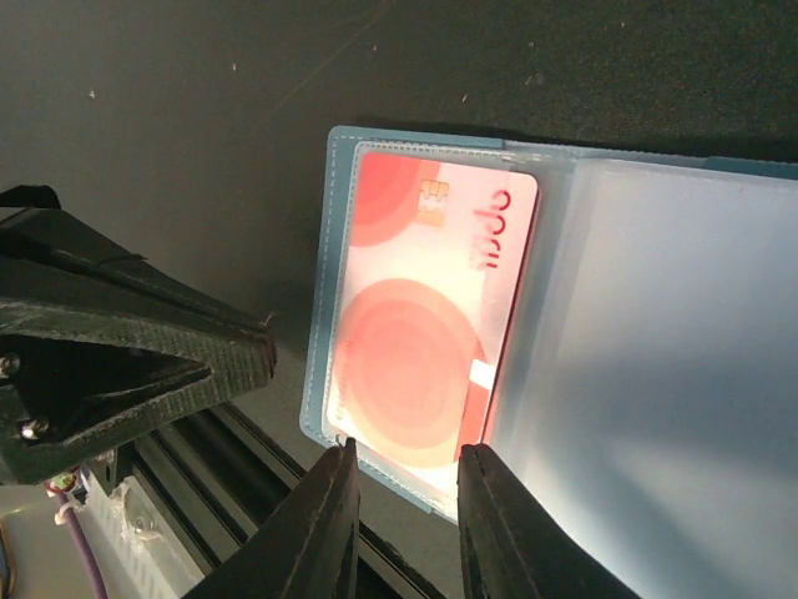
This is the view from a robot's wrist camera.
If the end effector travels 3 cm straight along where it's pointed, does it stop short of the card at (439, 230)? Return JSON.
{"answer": true}
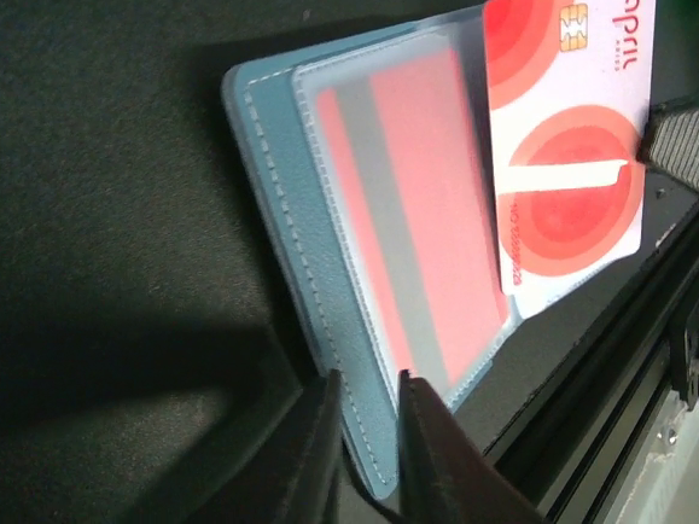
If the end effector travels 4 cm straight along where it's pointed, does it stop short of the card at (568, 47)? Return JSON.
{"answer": true}
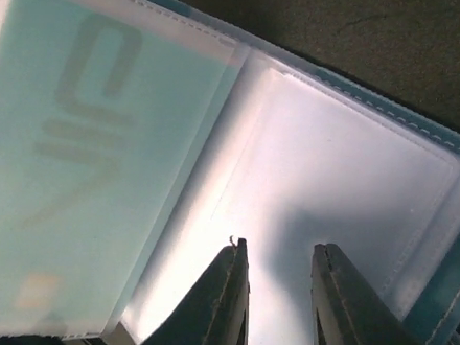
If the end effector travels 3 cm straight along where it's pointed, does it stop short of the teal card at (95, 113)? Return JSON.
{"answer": false}
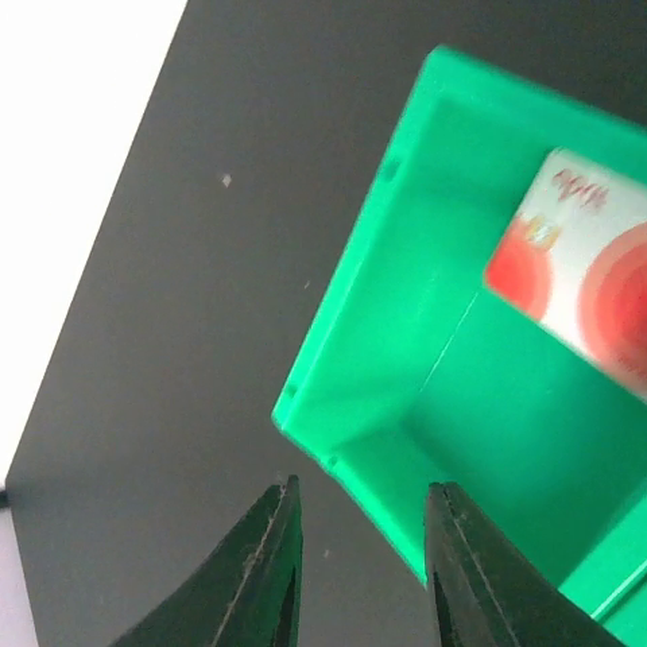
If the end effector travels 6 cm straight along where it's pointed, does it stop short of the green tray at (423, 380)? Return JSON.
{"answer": true}
